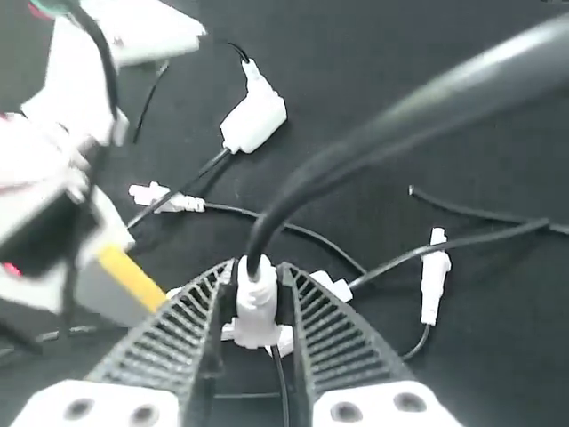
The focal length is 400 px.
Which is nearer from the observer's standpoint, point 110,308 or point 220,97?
point 110,308

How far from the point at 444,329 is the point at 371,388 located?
0.164 metres

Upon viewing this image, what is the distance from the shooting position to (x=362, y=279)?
0.240m

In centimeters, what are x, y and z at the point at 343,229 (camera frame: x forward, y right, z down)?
(26.2, 4.2, 1.5)

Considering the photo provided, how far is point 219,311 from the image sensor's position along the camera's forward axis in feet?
0.368

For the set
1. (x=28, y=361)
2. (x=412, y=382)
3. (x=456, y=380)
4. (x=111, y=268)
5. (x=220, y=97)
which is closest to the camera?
(x=412, y=382)

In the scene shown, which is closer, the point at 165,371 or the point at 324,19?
the point at 165,371

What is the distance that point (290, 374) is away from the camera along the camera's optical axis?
0.729 ft

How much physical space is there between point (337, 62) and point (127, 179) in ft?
0.647

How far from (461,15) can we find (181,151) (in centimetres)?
26.3

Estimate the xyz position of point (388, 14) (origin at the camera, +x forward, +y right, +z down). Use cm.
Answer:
(36.2, 9.8, -17.1)

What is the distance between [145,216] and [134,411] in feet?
0.705

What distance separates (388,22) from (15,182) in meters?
0.324

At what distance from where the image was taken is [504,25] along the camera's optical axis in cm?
33.1

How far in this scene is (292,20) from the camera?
0.383 meters

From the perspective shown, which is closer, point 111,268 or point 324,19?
point 111,268

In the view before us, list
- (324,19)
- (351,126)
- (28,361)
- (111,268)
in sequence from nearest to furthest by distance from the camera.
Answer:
(111,268) < (28,361) < (351,126) < (324,19)

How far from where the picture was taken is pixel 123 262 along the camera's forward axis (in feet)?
0.565

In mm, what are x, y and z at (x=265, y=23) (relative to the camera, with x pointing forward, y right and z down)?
(388, -14, -175)

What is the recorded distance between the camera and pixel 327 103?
321 mm

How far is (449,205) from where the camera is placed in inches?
10.08

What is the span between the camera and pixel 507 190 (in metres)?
0.256

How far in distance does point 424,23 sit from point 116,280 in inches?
12.72
